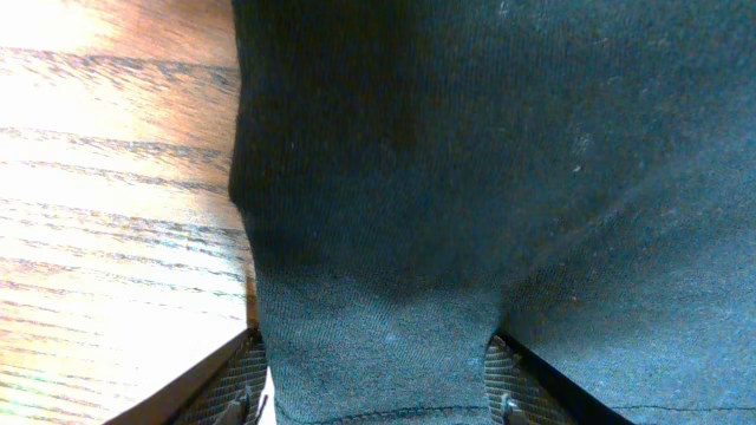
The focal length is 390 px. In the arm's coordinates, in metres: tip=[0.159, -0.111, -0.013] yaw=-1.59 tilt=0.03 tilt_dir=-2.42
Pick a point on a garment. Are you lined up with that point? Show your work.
Garment: at (491, 181)
Spot straight below the gripper: (376, 349)
Error right in the image ≈ 0.022 m
Error up in the image ≈ 0.045 m
Image right, in the arm's axes = (cos(yaw), sin(yaw)) = (cos(-1.59), sin(-1.59)) = (-0.019, -1.000)
Image up, in the arm's axes = (-sin(yaw), cos(yaw)) = (1.000, -0.019)
Move = error right × image right + error up × image up = 0.022 × (-0.019, -1.000) + 0.045 × (1.000, -0.019) = (0.045, -0.023) m
New position = tip + move = (0.159, -0.111) + (0.045, -0.023) = (0.204, -0.134) m
Distance to move = √(0.045² + (-0.023)²) = 0.051 m
Lined up (within 0.02 m)? 0.051 ≥ 0.02, so no
